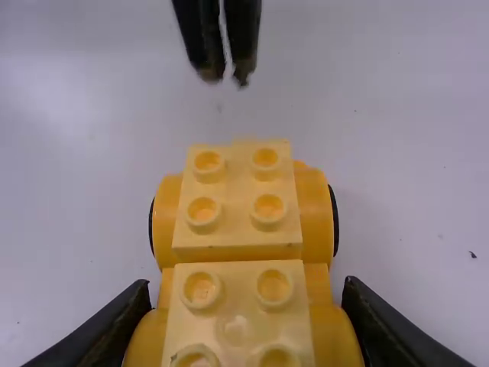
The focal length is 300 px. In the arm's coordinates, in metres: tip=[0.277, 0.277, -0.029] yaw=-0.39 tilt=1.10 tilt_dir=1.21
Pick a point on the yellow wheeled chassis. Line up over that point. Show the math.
Yellow wheeled chassis: pixel (238, 222)
Where the gripper would land: (247, 296)
Offset right in the image ≈ 0.000 m
Offset up in the image ≈ 0.009 m
Image right, in the arm's axes = (cos(yaw), sin(yaw)) = (cos(-0.39), sin(-0.39)) = (0.925, -0.380)
Image up, in the arm's axes = (-sin(yaw), cos(yaw)) = (0.380, 0.925)
Move = offset right × image right + offset up × image up = 0.000 × (0.925, -0.380) + 0.009 × (0.380, 0.925) = (0.003, 0.008) m
Goal = tip + move = (0.277, 0.277) + (0.003, 0.008) = (0.280, 0.285) m
Distance to move = √(0.003² + 0.008²) = 0.009 m
Lined up to begin with (within 0.02 m)? 0.009 < 0.02, so yes
